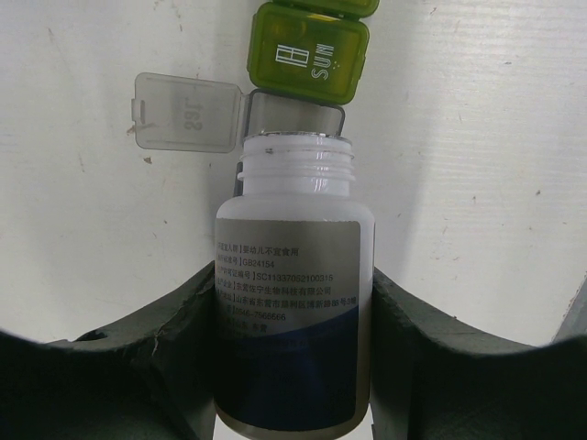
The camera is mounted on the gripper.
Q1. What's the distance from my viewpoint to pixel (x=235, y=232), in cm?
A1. It's roughly 10.1 centimeters from the lens.

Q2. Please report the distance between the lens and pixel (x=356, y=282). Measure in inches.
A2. Around 4.0 inches.

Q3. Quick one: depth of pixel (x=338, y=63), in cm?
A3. It's 12.8 centimeters away.

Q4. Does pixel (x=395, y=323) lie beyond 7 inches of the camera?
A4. no

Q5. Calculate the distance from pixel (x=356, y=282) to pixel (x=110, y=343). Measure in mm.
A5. Roughly 63 millimeters in a straight line.

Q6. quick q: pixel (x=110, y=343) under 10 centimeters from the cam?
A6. yes

